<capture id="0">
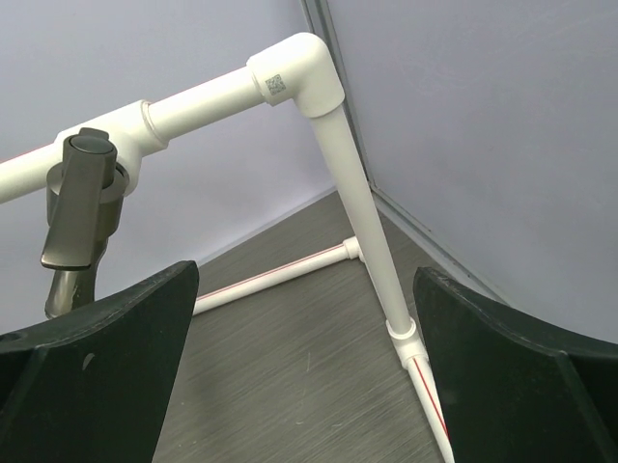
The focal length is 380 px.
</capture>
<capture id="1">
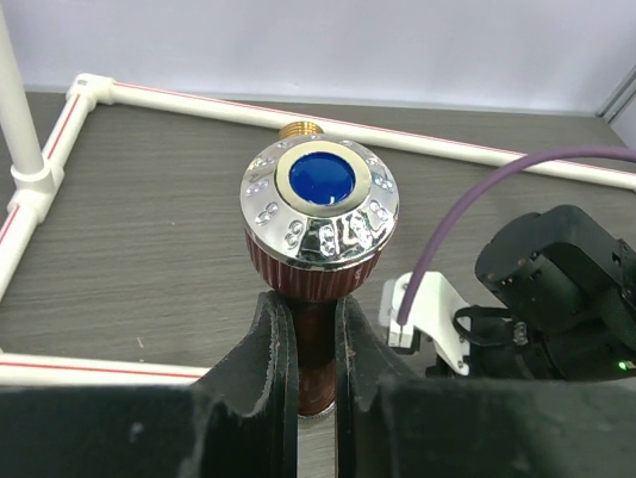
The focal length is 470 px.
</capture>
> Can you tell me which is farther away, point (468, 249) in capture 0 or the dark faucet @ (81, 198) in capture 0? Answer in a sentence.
Out of point (468, 249) in capture 0 and the dark faucet @ (81, 198) in capture 0, the one further from the camera is point (468, 249) in capture 0.
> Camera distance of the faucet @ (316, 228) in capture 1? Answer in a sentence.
In camera coordinates, the faucet @ (316, 228) in capture 1 has a depth of 4.1 inches.
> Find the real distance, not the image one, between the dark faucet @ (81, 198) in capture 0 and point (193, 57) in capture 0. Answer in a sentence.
From the dark faucet @ (81, 198) in capture 0 to point (193, 57) in capture 0 it is 20.7 inches.
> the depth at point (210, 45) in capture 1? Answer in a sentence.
From the look of it, point (210, 45) in capture 1 is 25.4 inches from the camera.
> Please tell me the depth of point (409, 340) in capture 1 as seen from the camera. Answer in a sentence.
From the lens, point (409, 340) in capture 1 is about 12.6 inches away.
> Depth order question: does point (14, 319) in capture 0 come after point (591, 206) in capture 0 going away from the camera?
Yes
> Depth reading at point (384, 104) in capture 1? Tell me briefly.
The depth at point (384, 104) in capture 1 is 30.5 inches.
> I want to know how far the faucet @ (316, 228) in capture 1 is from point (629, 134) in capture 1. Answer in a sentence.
The segment joining the faucet @ (316, 228) in capture 1 and point (629, 134) in capture 1 has a length of 40.5 inches.
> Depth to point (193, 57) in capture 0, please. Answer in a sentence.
The distance between the lens and point (193, 57) in capture 0 is 22.8 inches.
